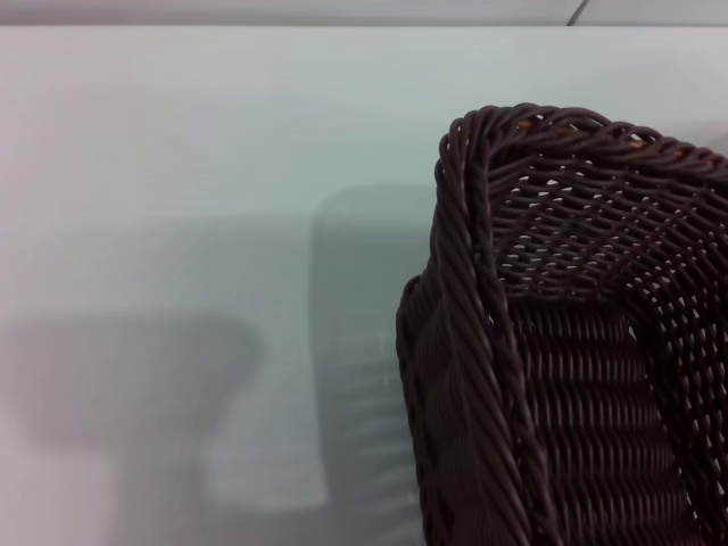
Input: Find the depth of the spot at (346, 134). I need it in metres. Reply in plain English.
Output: Estimated at 0.402 m.
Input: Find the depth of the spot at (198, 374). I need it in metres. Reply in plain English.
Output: The camera is 0.317 m from the spot at (198, 374).
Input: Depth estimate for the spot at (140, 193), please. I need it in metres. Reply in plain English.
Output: The depth is 0.350 m.
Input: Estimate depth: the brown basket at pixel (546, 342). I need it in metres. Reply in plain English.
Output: That's 0.363 m.
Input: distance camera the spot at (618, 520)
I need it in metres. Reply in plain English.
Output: 0.328 m.
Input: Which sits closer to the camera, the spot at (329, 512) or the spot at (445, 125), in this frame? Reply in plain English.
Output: That's the spot at (329, 512).
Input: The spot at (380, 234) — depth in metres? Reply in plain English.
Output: About 0.376 m.
